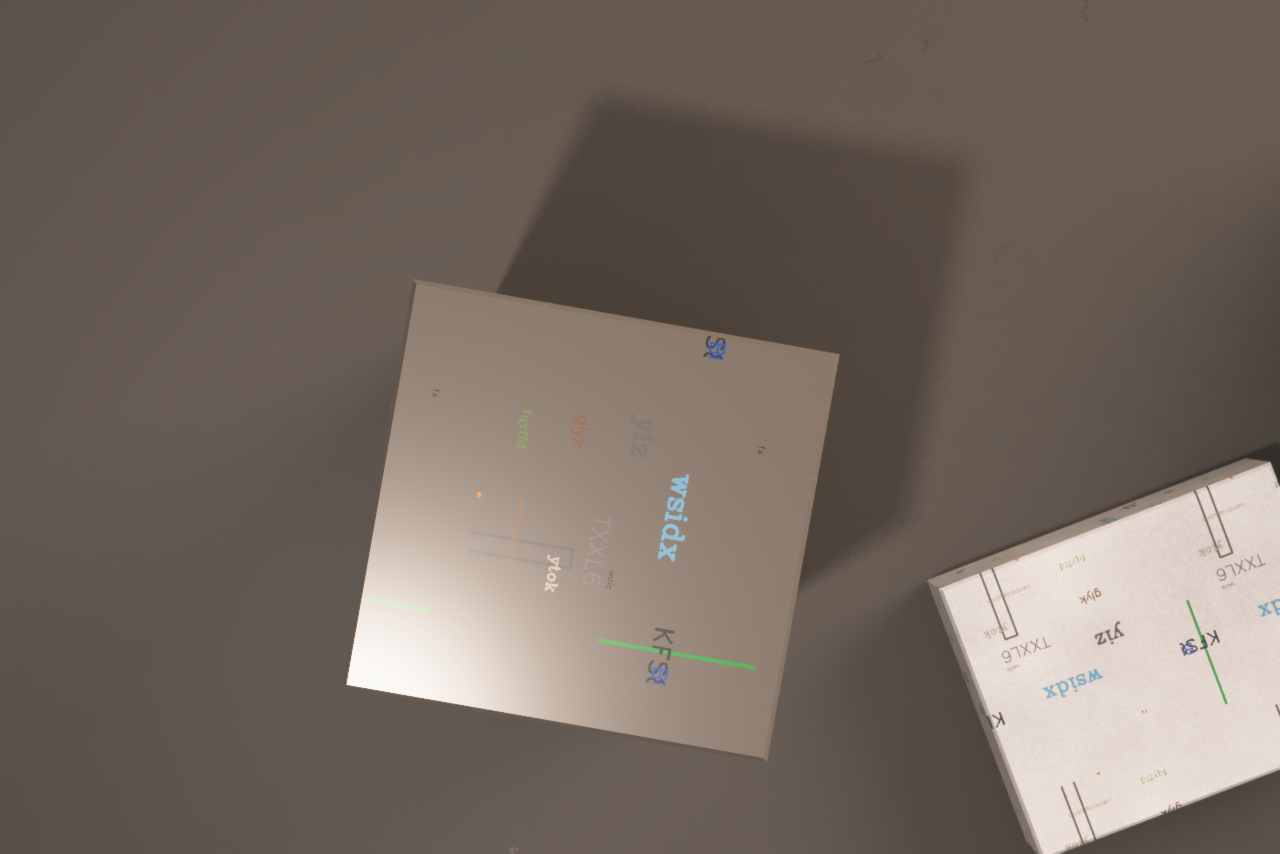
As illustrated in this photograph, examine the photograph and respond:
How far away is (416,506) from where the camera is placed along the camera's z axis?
43.3 cm

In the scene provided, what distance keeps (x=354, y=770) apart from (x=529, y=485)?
23.2cm

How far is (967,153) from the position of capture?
642 mm

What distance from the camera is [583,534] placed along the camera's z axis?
43.4 cm

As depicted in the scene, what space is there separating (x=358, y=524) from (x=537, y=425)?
21.9 cm

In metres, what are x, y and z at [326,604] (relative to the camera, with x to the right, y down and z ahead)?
(-0.078, 0.044, 0.645)

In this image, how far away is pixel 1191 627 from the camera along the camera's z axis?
2.026 ft

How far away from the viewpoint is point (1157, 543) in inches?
24.30

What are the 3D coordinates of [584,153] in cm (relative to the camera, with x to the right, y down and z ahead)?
(-1.4, -6.8, 64.2)

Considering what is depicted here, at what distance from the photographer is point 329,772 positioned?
646mm

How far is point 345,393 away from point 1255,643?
0.23 m

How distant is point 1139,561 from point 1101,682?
30 mm

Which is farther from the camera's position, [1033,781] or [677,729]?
[1033,781]

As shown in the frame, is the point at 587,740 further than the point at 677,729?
Yes

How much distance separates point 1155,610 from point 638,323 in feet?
0.76

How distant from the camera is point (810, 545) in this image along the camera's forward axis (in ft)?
2.11

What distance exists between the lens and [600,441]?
433 millimetres

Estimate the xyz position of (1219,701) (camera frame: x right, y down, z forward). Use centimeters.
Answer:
(13.8, 6.6, 61.8)

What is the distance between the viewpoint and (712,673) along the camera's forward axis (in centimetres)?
43.4

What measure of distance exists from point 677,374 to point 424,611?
5.8 centimetres
